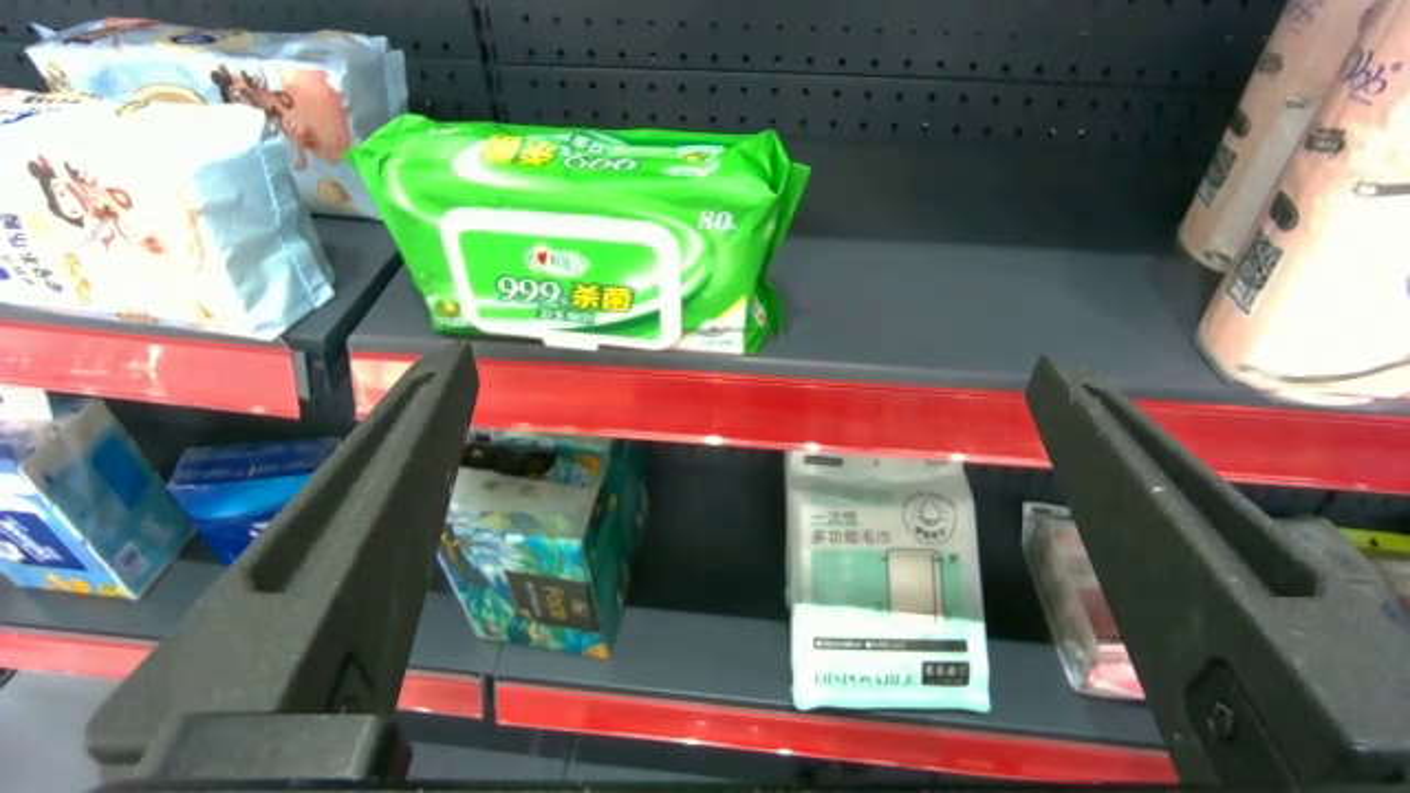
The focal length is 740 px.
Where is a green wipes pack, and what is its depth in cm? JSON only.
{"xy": [587, 232], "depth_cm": 32.9}
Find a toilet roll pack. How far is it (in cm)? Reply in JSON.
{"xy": [1300, 199], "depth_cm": 33.2}
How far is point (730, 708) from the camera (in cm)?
63.4
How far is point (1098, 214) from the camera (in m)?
0.507
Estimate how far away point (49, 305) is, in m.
0.394
